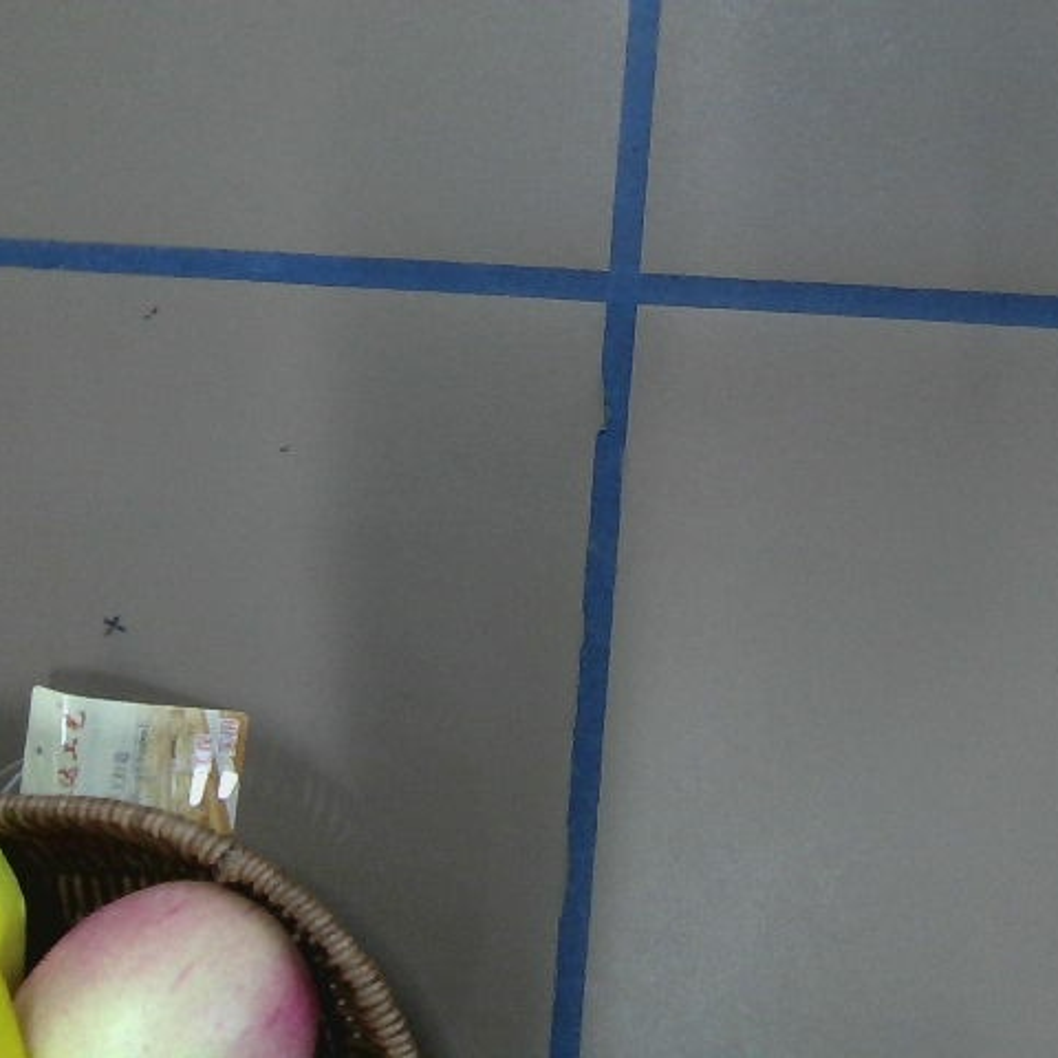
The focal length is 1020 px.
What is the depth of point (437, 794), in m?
0.34
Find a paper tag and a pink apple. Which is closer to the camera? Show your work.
Paper tag: pixel (128, 752), depth ≈ 33.8 cm
Pink apple: pixel (173, 979), depth ≈ 27.4 cm
Compare the depths: 27.4 < 33.8
Closer to the camera: pink apple
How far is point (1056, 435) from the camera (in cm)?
31.8
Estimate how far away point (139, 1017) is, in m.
0.27
